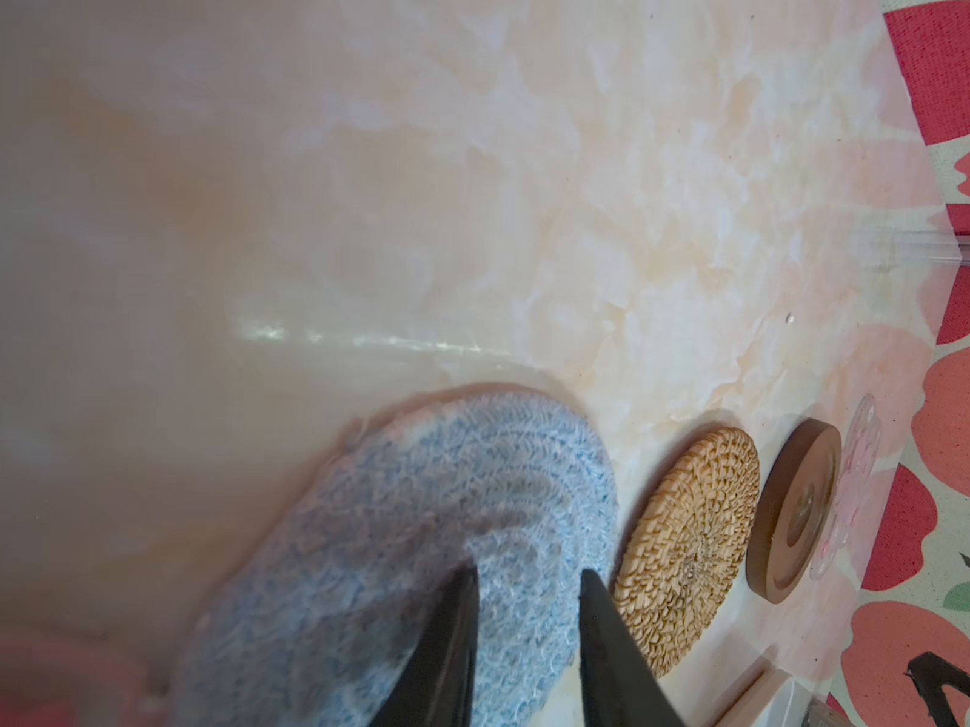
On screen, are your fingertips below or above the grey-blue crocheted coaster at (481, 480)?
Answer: below
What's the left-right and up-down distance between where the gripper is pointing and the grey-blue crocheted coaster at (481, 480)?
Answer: left 12 mm / up 18 mm
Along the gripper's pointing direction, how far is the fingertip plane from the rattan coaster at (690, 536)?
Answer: 59 mm
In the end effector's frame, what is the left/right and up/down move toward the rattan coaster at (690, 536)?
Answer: right 68 mm / down 53 mm
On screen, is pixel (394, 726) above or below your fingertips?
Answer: below
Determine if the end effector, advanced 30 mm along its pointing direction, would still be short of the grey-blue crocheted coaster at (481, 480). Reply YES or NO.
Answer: NO
